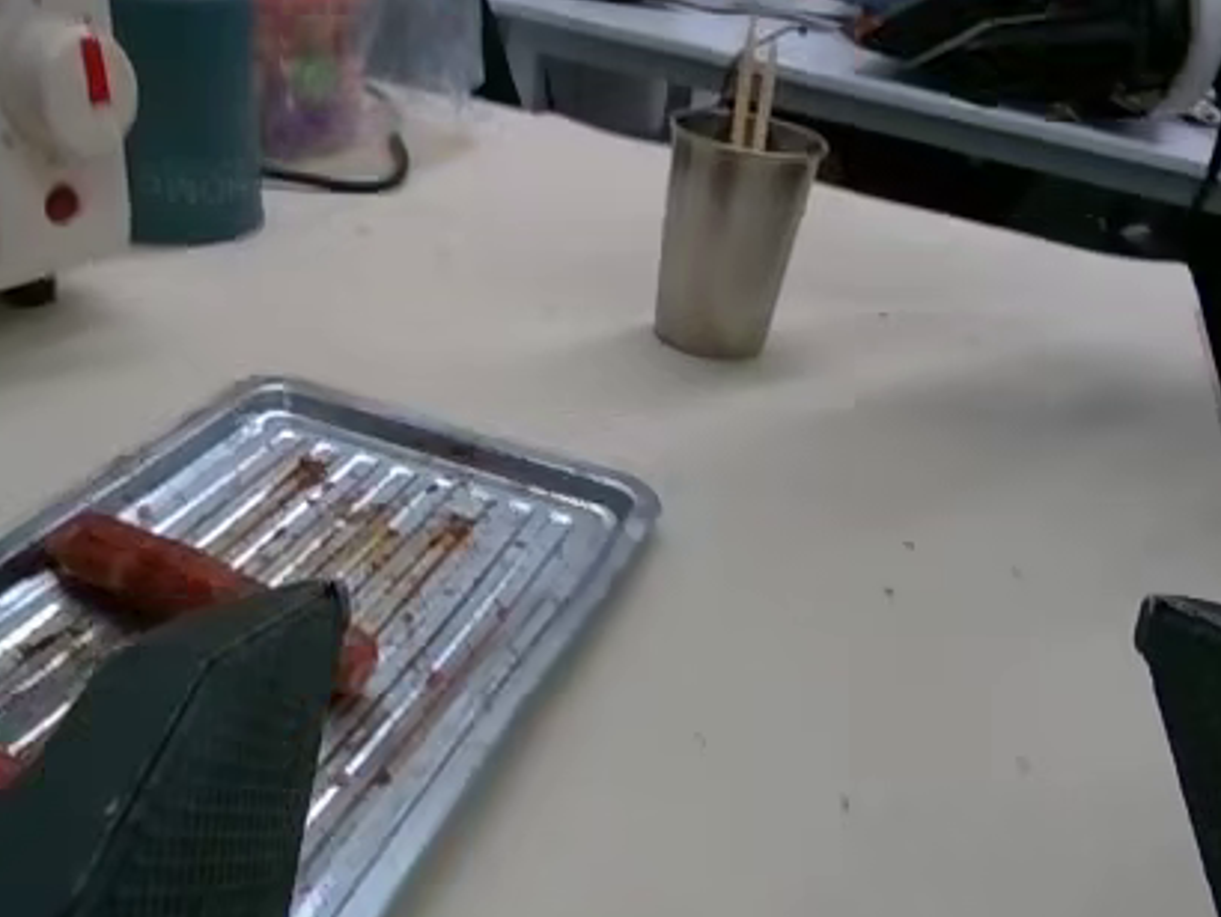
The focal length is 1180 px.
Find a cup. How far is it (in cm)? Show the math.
Location: (734, 215)
Edge pixels: (701, 356), (747, 150)
Apparent span = √((747 - 701)² + (356 - 150)²) = 211 px
True span ≈ 8.2 cm
Distance = focal length · true span / apparent span = 1180 · 8.2 / 211 = 45.9 cm
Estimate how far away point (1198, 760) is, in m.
0.09
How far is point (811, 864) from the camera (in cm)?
24.1
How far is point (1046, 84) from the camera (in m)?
0.46
